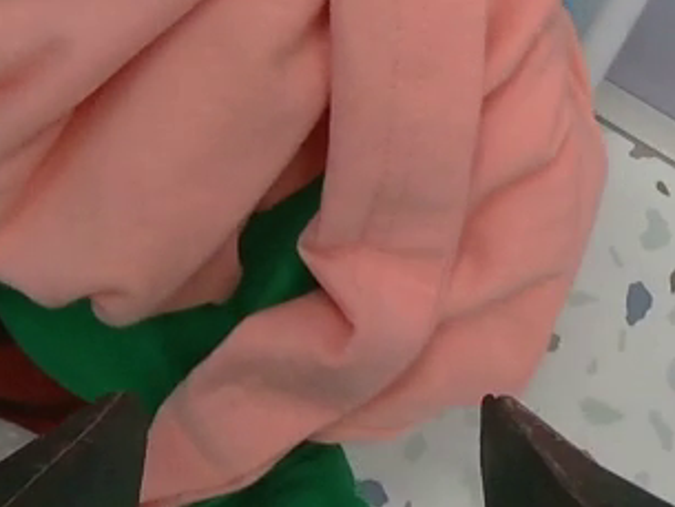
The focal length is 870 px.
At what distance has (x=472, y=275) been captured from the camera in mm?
253

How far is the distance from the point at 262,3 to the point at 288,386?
0.105 meters

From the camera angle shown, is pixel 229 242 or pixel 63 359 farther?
pixel 63 359

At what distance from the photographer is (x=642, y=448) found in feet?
1.248

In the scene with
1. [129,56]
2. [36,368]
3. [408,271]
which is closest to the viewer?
[129,56]

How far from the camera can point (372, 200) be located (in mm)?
230

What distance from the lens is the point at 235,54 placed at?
213 mm

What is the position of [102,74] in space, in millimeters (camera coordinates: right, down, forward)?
(-58, -44, 215)

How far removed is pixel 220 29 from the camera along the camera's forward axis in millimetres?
212

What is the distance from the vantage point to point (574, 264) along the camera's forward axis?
27.0 centimetres

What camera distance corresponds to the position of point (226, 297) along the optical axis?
26.2 centimetres

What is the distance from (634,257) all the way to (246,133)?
0.831 ft

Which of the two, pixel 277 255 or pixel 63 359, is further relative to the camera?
pixel 63 359

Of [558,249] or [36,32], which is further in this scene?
[558,249]

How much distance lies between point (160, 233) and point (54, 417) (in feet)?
0.434

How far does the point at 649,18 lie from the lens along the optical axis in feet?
1.322

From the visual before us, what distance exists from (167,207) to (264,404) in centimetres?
6.7

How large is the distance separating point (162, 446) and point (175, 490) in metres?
0.014

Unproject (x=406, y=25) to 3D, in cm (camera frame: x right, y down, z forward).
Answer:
(1.7, -5.6, 21.5)

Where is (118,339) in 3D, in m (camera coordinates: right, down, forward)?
(-0.070, 0.028, 0.277)

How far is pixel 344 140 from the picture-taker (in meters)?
0.222

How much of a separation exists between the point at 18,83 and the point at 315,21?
78 mm

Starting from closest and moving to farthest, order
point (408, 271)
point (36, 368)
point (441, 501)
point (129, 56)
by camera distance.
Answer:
1. point (129, 56)
2. point (408, 271)
3. point (36, 368)
4. point (441, 501)
